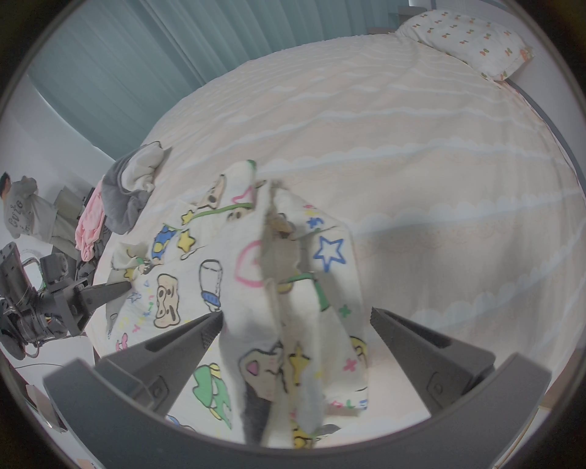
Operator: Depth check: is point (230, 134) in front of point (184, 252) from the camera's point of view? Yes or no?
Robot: no
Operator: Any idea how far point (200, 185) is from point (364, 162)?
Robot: approximately 8.2 inches
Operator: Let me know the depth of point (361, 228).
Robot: approximately 4.5 inches
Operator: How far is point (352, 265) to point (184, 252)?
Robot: approximately 5.5 inches
